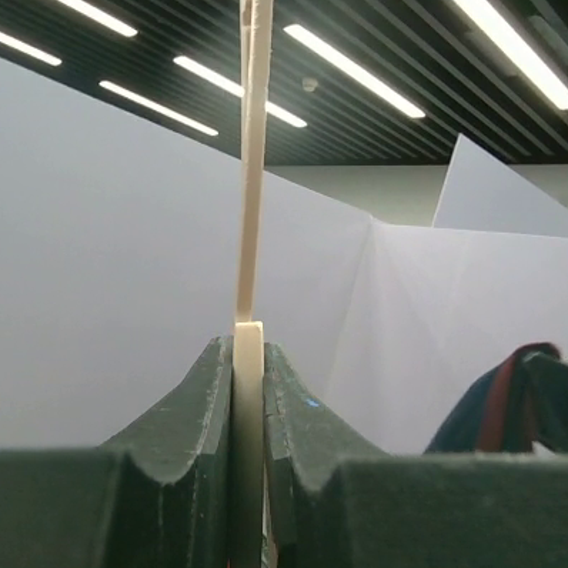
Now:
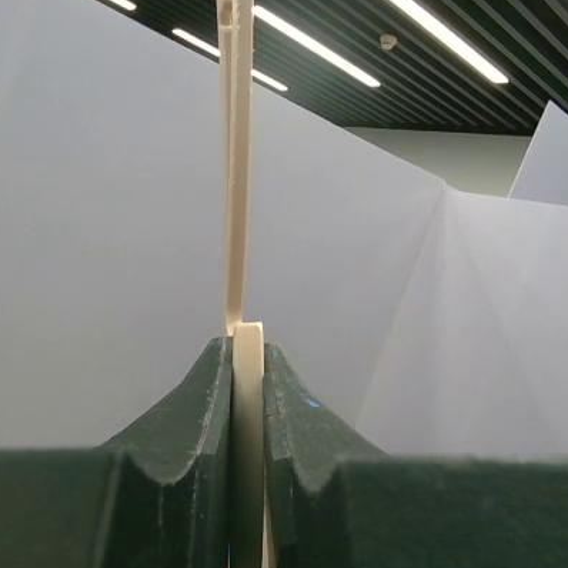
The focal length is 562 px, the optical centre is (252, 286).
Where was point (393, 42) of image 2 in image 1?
[314, 84]
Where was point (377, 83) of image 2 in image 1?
[303, 123]
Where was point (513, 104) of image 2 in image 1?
[430, 136]
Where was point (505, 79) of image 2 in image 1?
[422, 113]
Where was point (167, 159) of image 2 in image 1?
[98, 211]
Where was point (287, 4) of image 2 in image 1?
[210, 54]
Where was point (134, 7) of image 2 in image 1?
[60, 62]
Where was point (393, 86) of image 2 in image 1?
[318, 125]
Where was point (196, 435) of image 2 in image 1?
on the gripper
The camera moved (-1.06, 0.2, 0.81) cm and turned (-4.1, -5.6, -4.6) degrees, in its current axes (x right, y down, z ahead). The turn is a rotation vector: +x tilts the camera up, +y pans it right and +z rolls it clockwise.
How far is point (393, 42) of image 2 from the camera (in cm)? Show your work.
Match in image 1: (314, 84)
Lens distortion: small
Without the rotation = (314, 84) rotated by (4.1, 5.6, 4.6) degrees = (392, 42)
Disparity in x = 392 - 393 = -1 px, too small to triangulate
Estimated depth ≈ 311.7 cm
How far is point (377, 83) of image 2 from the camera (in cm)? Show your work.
Match in image 1: (303, 123)
Lens distortion: small
Without the rotation = (303, 123) rotated by (4.1, 5.6, 4.6) degrees = (376, 83)
Disparity in x = 376 - 377 = -1 px, too small to triangulate
Estimated depth ≈ 374.1 cm
